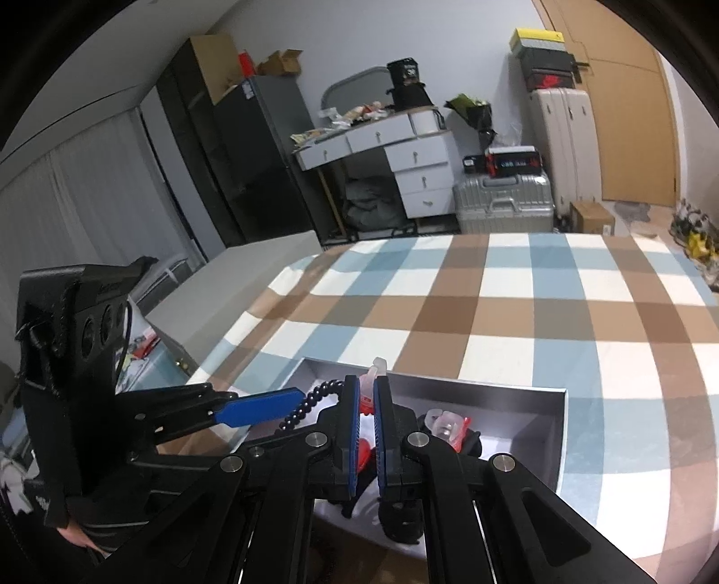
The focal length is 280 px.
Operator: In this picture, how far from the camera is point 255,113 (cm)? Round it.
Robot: ~143 cm
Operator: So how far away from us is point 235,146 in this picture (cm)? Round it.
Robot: ~169 cm
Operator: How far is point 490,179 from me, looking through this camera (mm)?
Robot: ~1035 mm
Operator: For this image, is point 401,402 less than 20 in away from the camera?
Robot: yes
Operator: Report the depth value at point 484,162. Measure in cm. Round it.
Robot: ~111 cm
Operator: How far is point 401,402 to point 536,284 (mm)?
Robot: ~221 mm
